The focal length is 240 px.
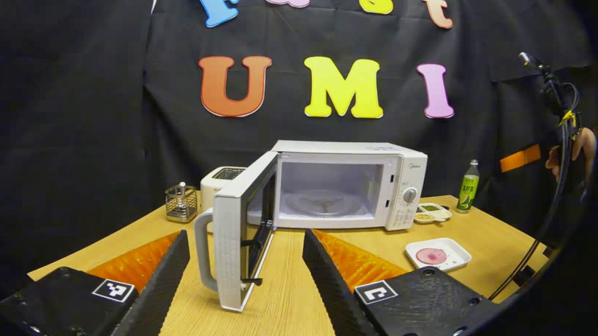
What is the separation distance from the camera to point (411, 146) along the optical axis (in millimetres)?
940

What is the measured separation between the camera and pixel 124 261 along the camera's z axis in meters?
0.09

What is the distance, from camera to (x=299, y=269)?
43.8 centimetres

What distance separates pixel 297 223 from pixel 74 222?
781mm

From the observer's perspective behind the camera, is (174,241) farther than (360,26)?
No

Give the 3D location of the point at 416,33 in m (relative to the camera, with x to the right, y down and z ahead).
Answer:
(0.595, -0.661, 0.834)

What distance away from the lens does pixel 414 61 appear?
872 millimetres

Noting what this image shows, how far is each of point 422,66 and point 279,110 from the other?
0.70 m

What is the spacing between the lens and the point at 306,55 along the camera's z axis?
0.88 meters

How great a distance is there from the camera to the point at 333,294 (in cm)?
9.5

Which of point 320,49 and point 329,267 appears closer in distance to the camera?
point 329,267

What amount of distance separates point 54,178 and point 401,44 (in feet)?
4.93

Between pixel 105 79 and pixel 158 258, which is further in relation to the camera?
pixel 105 79

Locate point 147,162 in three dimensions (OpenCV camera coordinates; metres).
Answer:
(-0.639, -0.007, 0.860)

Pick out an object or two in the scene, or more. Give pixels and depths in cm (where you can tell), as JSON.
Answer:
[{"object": "white microwave", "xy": [369, 160], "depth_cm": 52.9}, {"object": "white toaster", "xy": [222, 177], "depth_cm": 56.9}, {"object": "wire holder", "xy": [182, 204]}, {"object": "cable", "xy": [565, 158]}]

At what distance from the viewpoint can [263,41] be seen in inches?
33.62

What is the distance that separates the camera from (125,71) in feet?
2.17

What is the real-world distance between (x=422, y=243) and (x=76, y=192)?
1065mm
